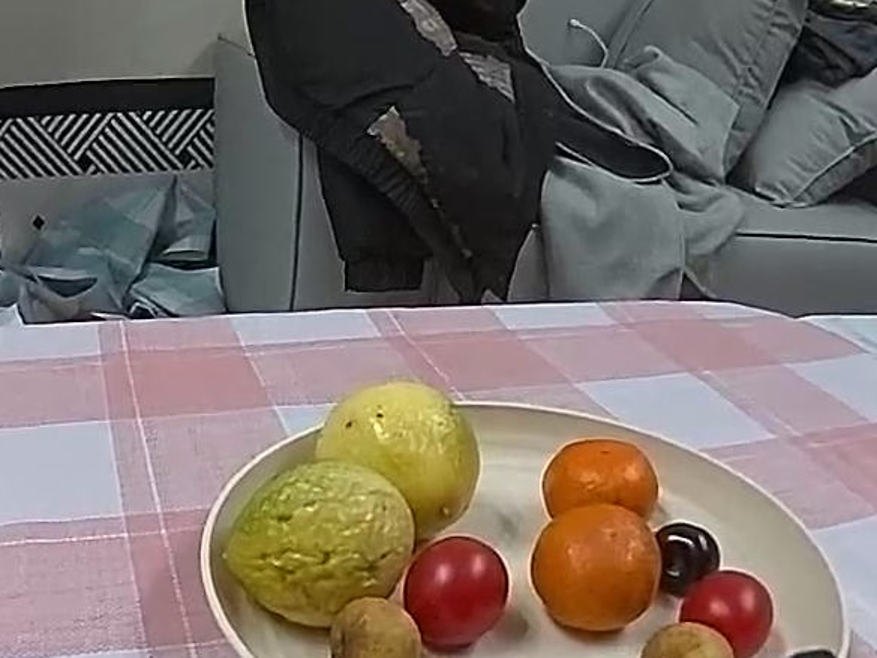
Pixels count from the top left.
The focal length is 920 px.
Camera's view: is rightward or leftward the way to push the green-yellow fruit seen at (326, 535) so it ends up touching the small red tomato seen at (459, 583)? rightward
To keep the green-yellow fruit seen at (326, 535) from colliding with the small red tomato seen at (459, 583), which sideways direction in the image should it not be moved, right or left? right
